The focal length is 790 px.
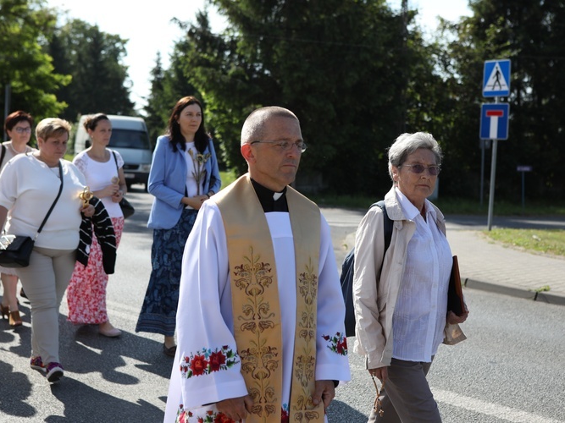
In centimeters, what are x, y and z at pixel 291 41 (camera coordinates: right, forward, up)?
(31, 2669, 578)

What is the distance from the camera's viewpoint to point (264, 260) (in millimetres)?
2878

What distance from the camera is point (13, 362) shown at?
6.11 metres

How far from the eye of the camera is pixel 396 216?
3.77 m

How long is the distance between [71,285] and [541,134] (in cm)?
2907

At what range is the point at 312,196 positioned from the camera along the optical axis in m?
27.8

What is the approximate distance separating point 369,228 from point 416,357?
65cm

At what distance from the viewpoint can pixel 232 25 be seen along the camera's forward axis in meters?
27.6

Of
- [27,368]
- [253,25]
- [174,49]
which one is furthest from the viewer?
[174,49]

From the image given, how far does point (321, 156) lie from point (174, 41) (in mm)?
9111

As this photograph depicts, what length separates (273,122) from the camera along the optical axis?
2.91 m

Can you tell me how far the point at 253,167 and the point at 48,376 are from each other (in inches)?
126

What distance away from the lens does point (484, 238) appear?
14.9 m

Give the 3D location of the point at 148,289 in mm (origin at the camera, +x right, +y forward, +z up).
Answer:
(-1089, 6404, -637)

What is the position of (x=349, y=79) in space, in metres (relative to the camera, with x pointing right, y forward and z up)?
(2.24, 26.41, 4.44)

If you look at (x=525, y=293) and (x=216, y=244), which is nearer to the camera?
(x=216, y=244)

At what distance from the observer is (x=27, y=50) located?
3923 centimetres

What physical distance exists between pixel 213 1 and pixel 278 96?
3960mm

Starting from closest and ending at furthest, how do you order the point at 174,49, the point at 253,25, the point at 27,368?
the point at 27,368 → the point at 253,25 → the point at 174,49

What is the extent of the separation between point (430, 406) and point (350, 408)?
5.18 ft

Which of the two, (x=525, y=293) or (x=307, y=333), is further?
(x=525, y=293)

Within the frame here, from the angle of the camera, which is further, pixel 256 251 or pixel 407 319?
pixel 407 319

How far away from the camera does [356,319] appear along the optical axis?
3837mm
